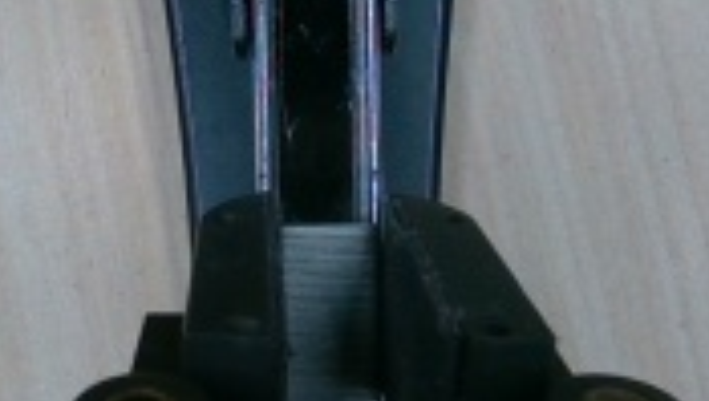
distance camera pixel 74,342
No need to be exact. -> It's 15 cm away.
From the camera's viewpoint, is pixel 334,334 closer in than pixel 42,261? -> Yes
Which object lies further away from the lens, pixel 261,257 or pixel 22,241? -> Looks like pixel 22,241.
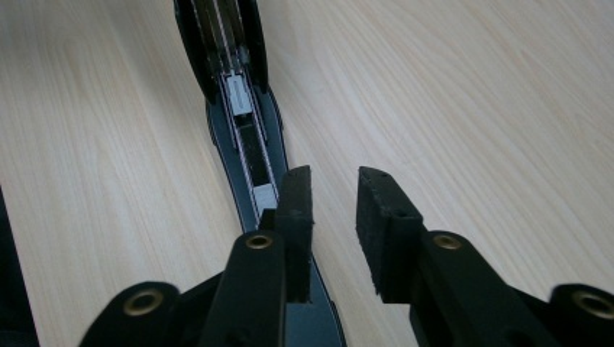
distance camera pixel 584,93
No need to be exact. -> It's 28 cm away.
From the camera's viewpoint, is pixel 530,99 closer in than pixel 84,208? -> No
